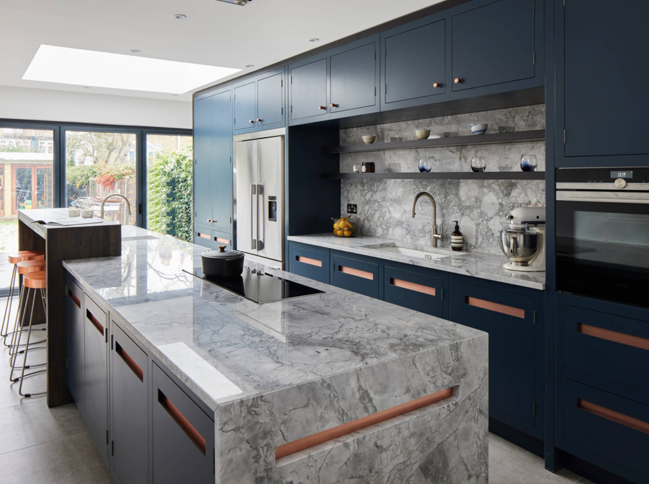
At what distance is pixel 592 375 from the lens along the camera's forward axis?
2333mm

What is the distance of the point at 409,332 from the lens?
1.66 meters

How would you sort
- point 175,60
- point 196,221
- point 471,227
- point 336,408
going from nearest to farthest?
point 336,408 → point 471,227 → point 175,60 → point 196,221

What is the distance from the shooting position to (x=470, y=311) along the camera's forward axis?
9.57 feet

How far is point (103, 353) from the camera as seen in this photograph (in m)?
2.30

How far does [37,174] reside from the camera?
6433 mm

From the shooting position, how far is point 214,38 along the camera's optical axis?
3.93 meters

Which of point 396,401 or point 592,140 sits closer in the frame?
point 396,401

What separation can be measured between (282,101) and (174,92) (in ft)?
7.48

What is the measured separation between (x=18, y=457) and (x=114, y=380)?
1.02 metres

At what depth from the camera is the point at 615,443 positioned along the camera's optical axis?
2.27 meters

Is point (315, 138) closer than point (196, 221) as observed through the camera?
Yes

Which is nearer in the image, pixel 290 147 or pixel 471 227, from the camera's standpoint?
pixel 471 227

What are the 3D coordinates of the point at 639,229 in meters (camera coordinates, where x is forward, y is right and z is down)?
(2.14, 1.36, -0.05)

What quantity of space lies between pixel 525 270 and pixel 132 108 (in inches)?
228

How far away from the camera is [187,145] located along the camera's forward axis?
24.2ft

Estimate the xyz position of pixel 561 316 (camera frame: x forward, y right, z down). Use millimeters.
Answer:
(2432, 1164, 368)

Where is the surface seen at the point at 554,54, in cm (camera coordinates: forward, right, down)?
(243, 113, -92)

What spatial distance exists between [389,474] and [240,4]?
268cm

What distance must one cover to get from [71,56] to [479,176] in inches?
181

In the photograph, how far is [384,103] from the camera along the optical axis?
357cm

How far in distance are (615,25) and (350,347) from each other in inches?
73.2

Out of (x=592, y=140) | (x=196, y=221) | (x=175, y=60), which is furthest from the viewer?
(x=196, y=221)
